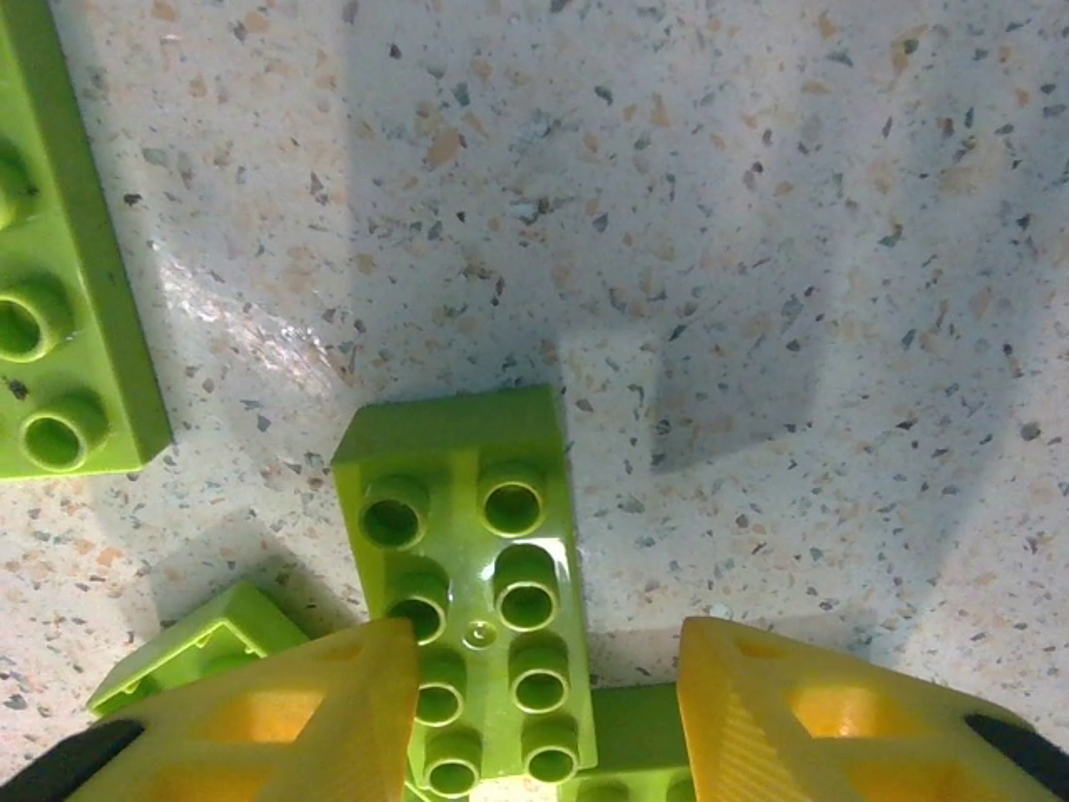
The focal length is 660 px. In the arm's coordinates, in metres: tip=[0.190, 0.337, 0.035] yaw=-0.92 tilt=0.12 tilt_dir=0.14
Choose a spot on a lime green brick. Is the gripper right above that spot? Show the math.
Lime green brick: pixel (476, 585)
Going straight down, the gripper lands at: (544, 629)
Error right in the picture ≈ -0.010 m
Error up in the picture ≈ 0.007 m
Picture right, in the arm's axes = (cos(yaw), sin(yaw)) = (cos(-0.92), sin(-0.92)) = (0.606, -0.796)
Picture up, in the arm's axes = (-sin(yaw), cos(yaw)) = (0.796, 0.606)
Move = error right * picture right + error up * picture up = -0.010 * (0.606, -0.796) + 0.007 * (0.796, 0.606) = (0.000, 0.012) m
Goal = tip + move = (0.190, 0.337) + (0.000, 0.012) = (0.190, 0.349) m
Distance to move = sqrt(0.000^2 + 0.012^2) = 0.012 m
Lined up (within 0.02 m)? 0.012 < 0.02, so yes
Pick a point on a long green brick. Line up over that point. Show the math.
Long green brick: pixel (50, 284)
Going straight down, the gripper lands at: (544, 629)
Error right in the picture ≈ -0.064 m
Error up in the picture ≈ 0.051 m
Picture right, in the arm's axes = (cos(yaw), sin(yaw)) = (cos(-0.92), sin(-0.92)) = (0.606, -0.796)
Picture up, in the arm's axes = (-sin(yaw), cos(yaw)) = (0.796, 0.606)
Move = error right * picture right + error up * picture up = -0.064 * (0.606, -0.796) + 0.051 * (0.796, 0.606) = (0.002, 0.082) m
Goal = tip + move = (0.190, 0.337) + (0.002, 0.082) = (0.192, 0.419) m
Distance to move = sqrt(0.002^2 + 0.082^2) = 0.082 m
Already lined up (within 0.02 m)? 0.082 >= 0.02, so no
